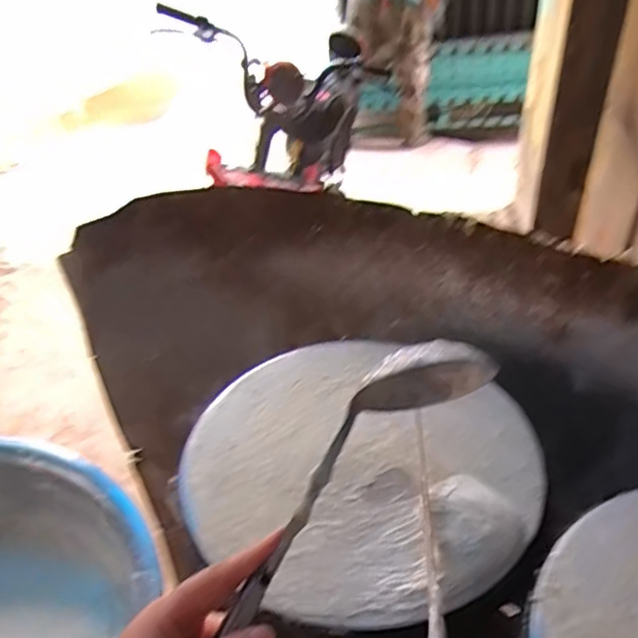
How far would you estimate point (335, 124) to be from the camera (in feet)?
7.220

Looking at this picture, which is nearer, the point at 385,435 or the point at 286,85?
the point at 385,435

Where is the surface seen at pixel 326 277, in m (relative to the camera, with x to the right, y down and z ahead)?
(0.011, -0.065, 0.975)

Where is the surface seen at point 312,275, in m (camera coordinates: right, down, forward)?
(-0.009, -0.070, 0.981)

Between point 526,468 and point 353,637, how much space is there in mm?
247

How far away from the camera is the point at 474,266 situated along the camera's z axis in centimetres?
83.3

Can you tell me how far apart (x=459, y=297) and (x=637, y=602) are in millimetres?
471

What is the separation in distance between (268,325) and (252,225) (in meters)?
0.198

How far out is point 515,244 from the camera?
0.772 m

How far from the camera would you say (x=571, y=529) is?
0.565m

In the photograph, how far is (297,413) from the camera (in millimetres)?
699

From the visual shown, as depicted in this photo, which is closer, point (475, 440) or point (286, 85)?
point (475, 440)

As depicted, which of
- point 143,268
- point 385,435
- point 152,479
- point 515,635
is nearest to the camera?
point 515,635

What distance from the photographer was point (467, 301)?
88.4 centimetres

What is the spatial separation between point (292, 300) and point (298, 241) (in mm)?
130

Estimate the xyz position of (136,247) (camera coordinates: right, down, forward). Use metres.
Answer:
(-0.279, -0.110, 0.954)

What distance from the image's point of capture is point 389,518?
0.582 m

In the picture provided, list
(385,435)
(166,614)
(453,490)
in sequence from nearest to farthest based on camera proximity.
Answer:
(166,614) < (453,490) < (385,435)

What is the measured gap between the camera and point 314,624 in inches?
20.17

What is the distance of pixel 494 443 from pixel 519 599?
0.172 m

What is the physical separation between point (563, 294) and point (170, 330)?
0.641 metres

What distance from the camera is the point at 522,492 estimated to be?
1.965 feet

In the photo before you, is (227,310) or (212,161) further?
(212,161)
